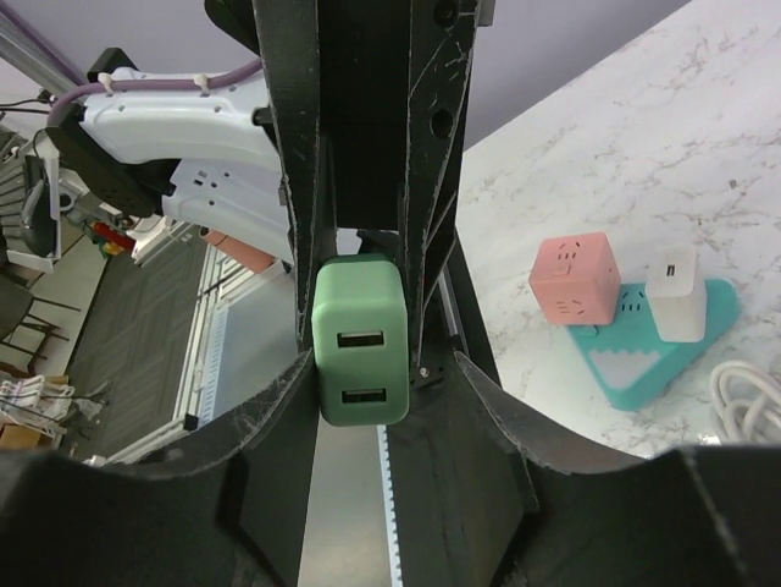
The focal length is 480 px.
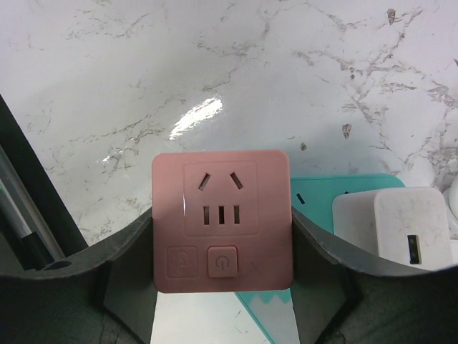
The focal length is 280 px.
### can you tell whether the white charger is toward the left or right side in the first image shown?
Right.

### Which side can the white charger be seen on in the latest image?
Right.

